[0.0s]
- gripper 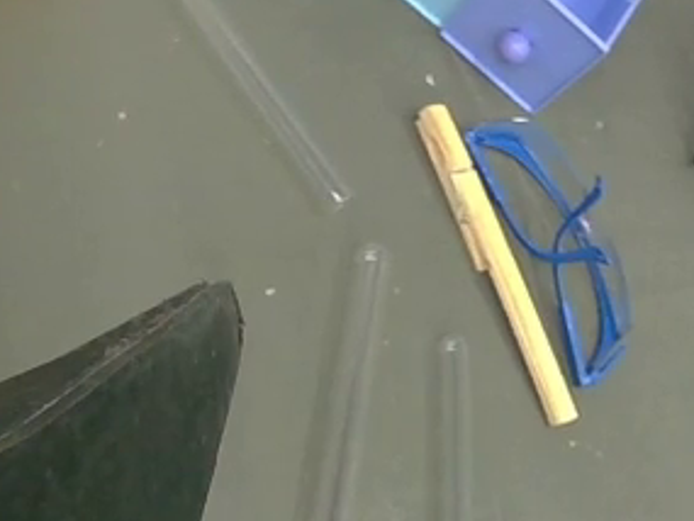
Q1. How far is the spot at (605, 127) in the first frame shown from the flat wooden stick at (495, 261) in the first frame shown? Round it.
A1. 0.14 metres.

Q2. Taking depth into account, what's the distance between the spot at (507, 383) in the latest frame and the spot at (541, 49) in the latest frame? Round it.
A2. 0.18 metres.

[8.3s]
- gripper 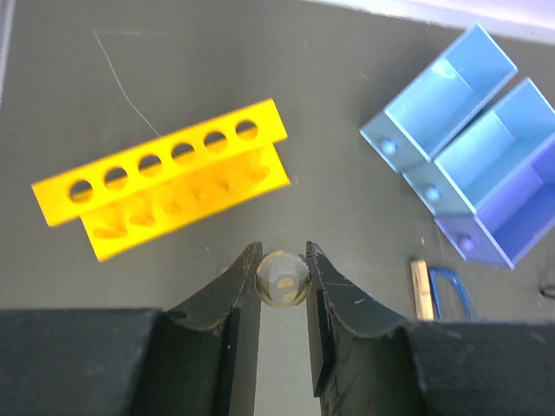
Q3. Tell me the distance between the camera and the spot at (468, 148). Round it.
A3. 0.45 metres.

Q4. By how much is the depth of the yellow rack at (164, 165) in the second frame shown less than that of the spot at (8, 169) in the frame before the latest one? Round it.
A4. 0.12 metres.

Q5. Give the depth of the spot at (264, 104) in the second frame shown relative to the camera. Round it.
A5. 0.33 metres.

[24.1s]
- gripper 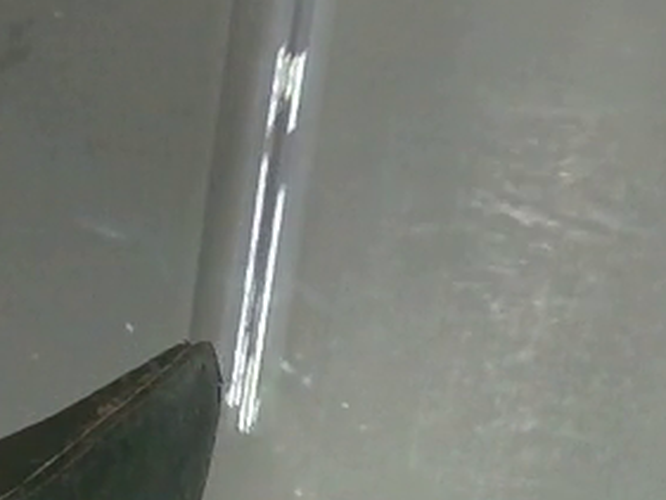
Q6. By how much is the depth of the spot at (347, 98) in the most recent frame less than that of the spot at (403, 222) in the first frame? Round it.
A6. 0.25 metres.

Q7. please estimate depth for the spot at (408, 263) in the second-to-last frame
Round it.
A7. 0.44 metres.

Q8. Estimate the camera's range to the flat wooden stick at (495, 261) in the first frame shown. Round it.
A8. 0.48 metres.

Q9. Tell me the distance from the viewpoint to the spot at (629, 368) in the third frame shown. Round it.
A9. 0.28 metres.

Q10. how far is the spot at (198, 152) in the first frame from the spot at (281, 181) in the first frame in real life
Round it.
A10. 0.04 metres.

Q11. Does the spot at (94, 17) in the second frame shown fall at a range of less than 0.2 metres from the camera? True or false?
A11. False.

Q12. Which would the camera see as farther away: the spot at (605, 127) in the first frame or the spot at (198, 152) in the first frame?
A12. The spot at (605, 127) in the first frame.

